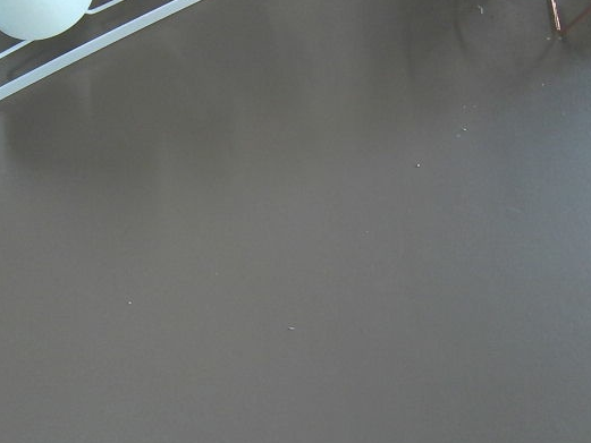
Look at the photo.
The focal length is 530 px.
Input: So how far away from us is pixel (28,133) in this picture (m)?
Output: 0.411 m
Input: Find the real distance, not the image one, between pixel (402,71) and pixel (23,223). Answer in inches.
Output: 12.8 in
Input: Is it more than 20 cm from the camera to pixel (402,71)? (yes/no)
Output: yes
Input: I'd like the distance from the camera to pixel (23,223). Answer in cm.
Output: 40.1 cm
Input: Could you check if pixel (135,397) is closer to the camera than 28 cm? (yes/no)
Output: no
